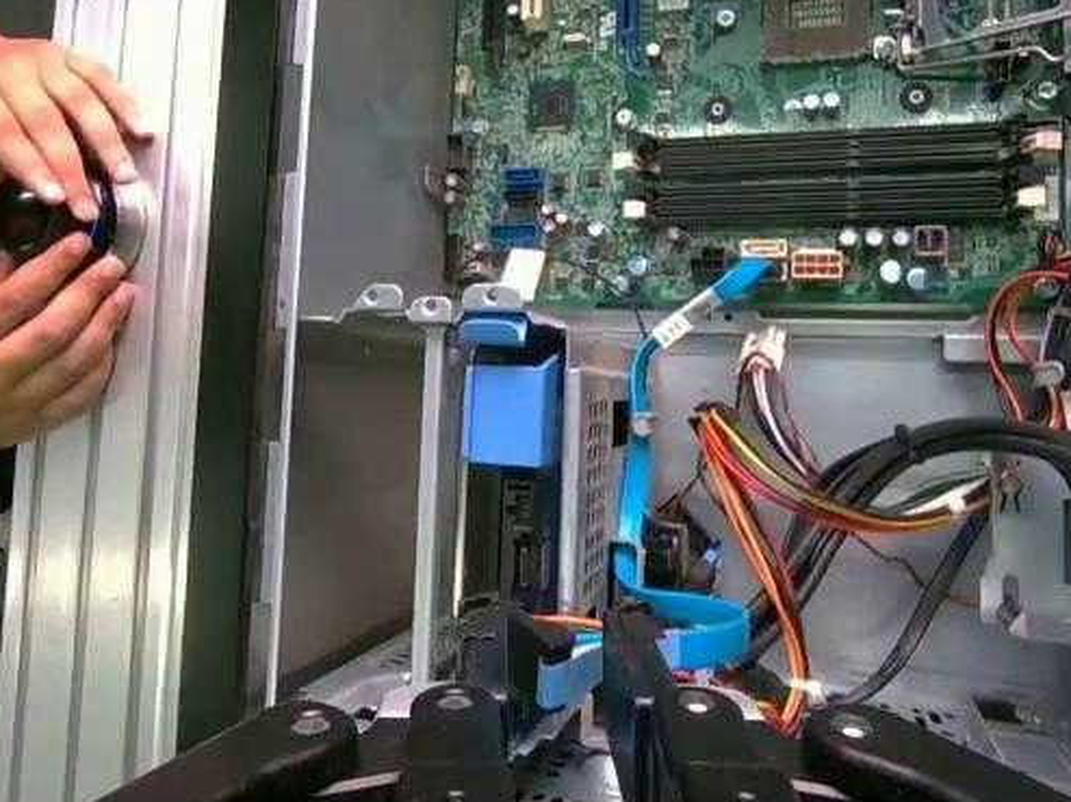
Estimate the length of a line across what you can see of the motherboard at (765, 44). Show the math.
True size: about 24.6 cm
Edges: (457, 41), (1064, 48)
Size in pixels = sqrt((1064 - 457)^2 + (48 - 41)^2) = 607 px
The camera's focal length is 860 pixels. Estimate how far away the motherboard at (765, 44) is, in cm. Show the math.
Depth = focal length * true size / size in pixels = 860 * 24.6 / 607 = 34.9 cm
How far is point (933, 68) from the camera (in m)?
0.333
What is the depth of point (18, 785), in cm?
47.1
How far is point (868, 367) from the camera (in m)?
0.340
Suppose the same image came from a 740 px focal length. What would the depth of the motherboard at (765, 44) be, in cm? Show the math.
Depth = focal length * true size / size in pixels = 740 * 24.6 / 607 = 30.0 cm
